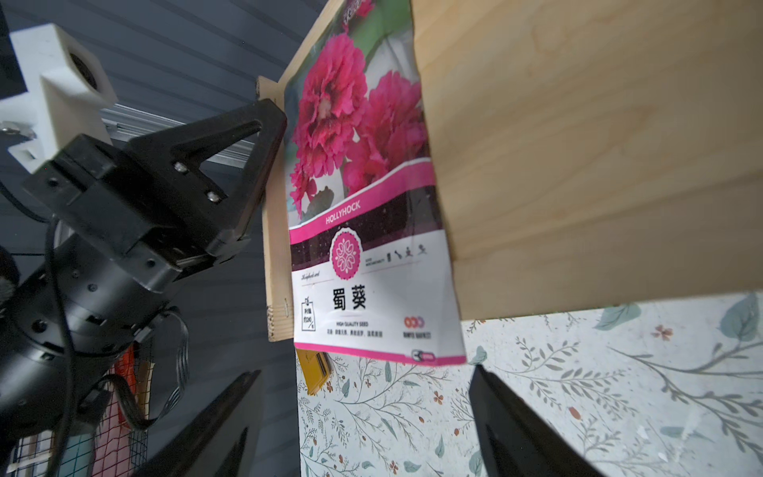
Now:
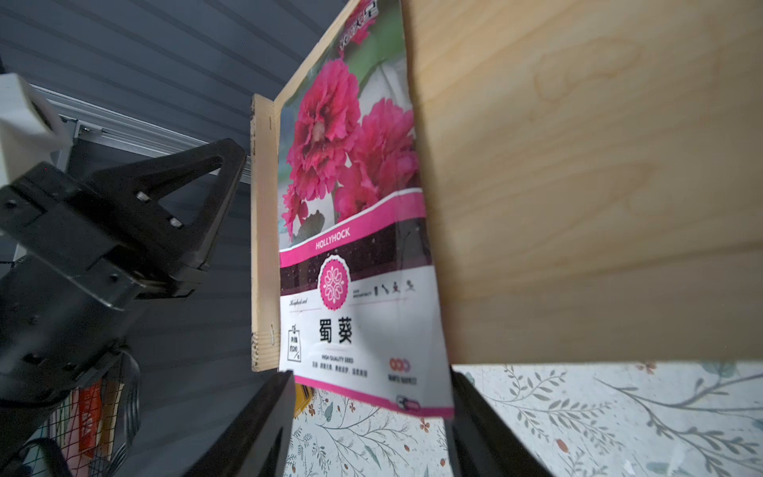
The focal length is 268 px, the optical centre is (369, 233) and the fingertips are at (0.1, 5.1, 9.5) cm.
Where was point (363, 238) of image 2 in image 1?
[374, 209]
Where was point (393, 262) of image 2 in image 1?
[405, 229]
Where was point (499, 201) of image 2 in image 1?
[500, 158]
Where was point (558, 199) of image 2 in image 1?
[557, 151]
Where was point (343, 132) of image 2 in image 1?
[350, 108]
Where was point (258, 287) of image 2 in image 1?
[271, 263]
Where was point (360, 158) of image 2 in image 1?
[368, 131]
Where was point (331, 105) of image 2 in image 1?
[336, 81]
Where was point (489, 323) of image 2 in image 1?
[493, 278]
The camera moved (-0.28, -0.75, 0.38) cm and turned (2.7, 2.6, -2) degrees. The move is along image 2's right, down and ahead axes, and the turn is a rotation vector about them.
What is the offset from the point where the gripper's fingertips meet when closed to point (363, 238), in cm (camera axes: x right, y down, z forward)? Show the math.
In image 1: (374, 209)
Lens distortion: small, but non-square pixels can throw off triangulation
Depth by eye ≈ 11.8 cm
Right of the camera = (x − centre x) × depth / focal length = (363 − 369) × 11.8 / 268 = -0.3 cm
Down from the camera = (y − centre y) × depth / focal length = (238 − 233) × 11.8 / 268 = 0.2 cm
Offset = (right, down, depth) − fingertips = (-0.3, 0.2, 11.8) − (0.1, 5.1, 9.5) = (-0.4, -4.9, 2.3) cm
Between the fingers? no
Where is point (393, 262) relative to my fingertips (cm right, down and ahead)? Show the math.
In image 1: (405, 229)
Lens distortion: small, but non-square pixels can throw off triangulation
Depth by eye ≈ 10.4 cm
Right of the camera = (x − centre x) × depth / focal length = (393 − 369) × 10.4 / 268 = 0.9 cm
Down from the camera = (y − centre y) × depth / focal length = (262 − 233) × 10.4 / 268 = 1.1 cm
Offset = (right, down, depth) − fingertips = (0.9, 1.1, 10.4) − (0.1, 5.1, 9.5) = (0.8, -4.0, 0.9) cm
Between the fingers? no
